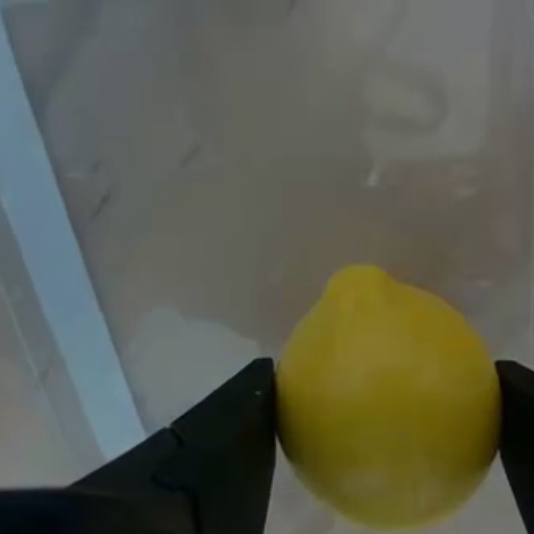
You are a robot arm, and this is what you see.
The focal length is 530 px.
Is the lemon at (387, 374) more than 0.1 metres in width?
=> No.
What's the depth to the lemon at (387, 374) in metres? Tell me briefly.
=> Approximately 0.083 metres.
